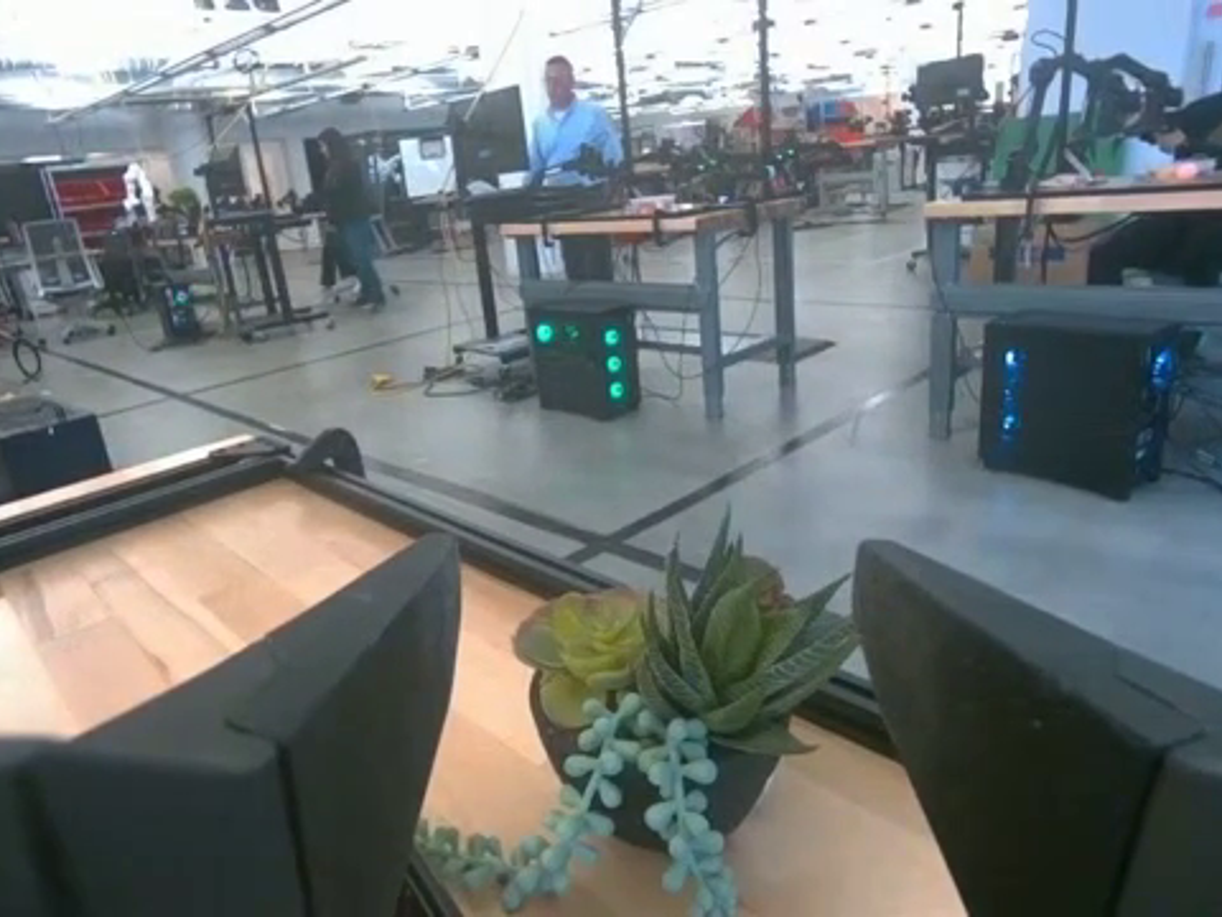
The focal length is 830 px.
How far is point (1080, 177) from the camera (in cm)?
264.9
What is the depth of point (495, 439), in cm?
347.5
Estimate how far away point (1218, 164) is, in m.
2.361
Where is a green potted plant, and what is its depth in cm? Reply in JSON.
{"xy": [678, 673], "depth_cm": 28.9}
